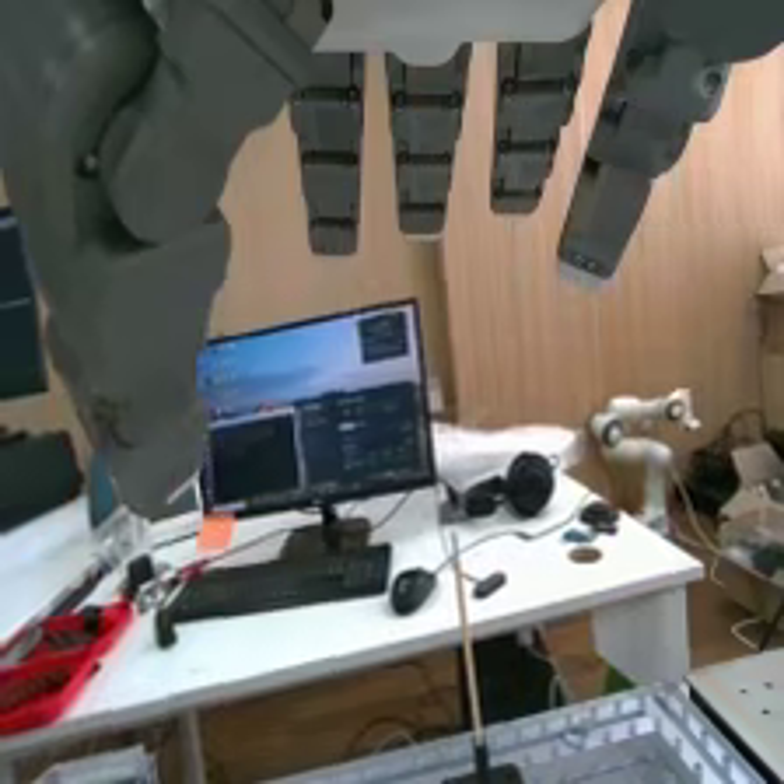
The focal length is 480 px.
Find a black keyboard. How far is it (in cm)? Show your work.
Location: (362, 572)
Opposite edges: (175, 599), (390, 569)
Size in the image = sqrt((390 - 175)^2 + (599 - 569)^2) = 217 px
Physical size: about 44.3 cm
Distance from the camera = focal length * physical size / size in the image = 480 * 44.3 / 217 = 98.0 cm
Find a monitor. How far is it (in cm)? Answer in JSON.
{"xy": [323, 411], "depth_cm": 111.1}
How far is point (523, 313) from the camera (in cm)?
262.9
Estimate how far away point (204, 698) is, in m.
0.724
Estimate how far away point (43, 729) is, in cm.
70.2
